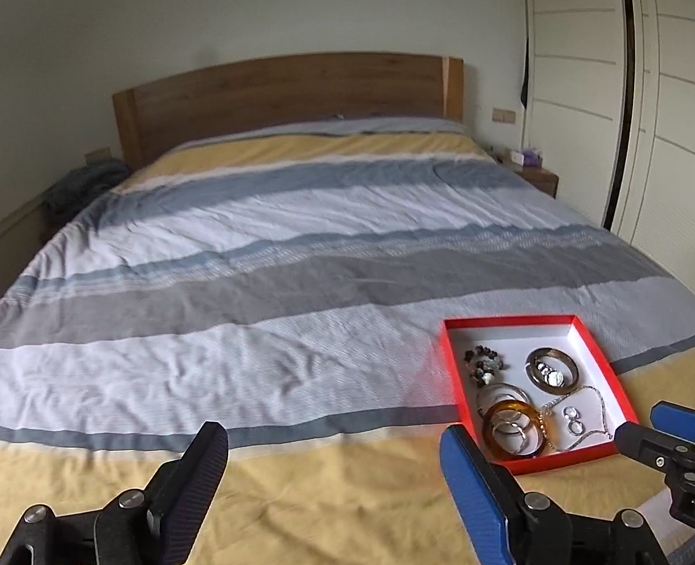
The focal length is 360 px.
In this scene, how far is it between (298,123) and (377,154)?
41.6 centimetres

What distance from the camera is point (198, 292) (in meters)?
0.568

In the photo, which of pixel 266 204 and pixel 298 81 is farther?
pixel 298 81

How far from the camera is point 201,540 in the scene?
22.6 cm

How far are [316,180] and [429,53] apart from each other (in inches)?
49.31

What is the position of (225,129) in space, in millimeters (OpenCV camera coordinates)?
(-609, -804, 1653)

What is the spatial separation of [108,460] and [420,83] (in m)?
2.007

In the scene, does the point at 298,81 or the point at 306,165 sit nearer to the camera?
the point at 306,165

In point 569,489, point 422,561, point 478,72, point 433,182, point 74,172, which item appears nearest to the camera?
point 422,561

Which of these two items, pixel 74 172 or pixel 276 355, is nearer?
pixel 276 355

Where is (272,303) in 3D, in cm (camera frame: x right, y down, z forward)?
(-11.1, 3.0, 52.3)

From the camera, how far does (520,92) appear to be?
1832 mm

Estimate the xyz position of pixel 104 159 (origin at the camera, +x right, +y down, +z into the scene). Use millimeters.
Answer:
(-1344, -752, 1599)

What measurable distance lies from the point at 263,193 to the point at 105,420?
798 millimetres

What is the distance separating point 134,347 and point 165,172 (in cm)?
111.5

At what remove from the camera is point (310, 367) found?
16.20 inches

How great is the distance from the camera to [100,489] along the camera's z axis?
0.255 m

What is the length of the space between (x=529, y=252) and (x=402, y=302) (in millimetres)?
335

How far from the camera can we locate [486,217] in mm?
815

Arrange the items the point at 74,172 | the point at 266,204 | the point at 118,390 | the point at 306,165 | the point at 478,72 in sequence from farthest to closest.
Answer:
the point at 478,72
the point at 74,172
the point at 306,165
the point at 266,204
the point at 118,390

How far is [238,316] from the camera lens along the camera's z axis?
0.503 m

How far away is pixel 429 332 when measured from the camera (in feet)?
1.516

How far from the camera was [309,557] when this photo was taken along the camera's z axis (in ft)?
0.723
